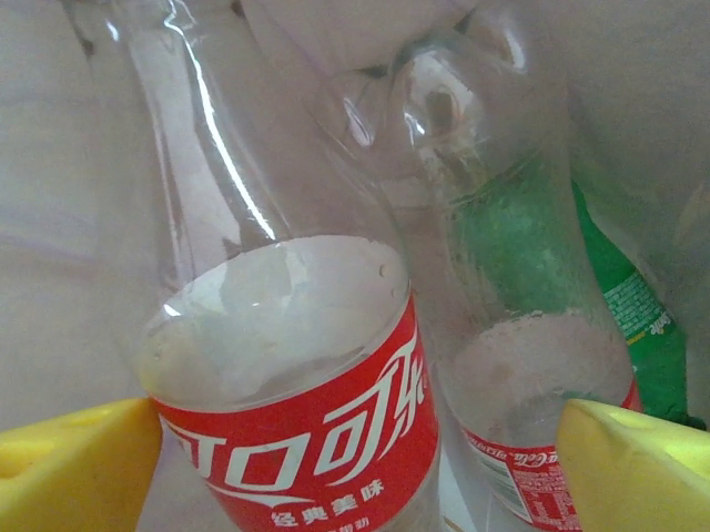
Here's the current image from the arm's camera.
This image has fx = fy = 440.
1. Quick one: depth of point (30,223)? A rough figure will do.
Around 33 cm.
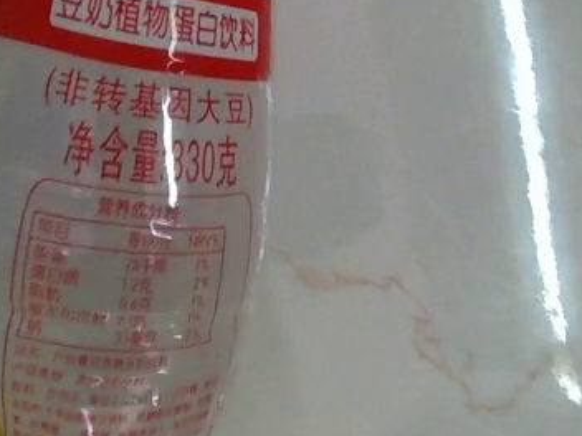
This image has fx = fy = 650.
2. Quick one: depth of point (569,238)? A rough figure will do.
Around 16 cm.
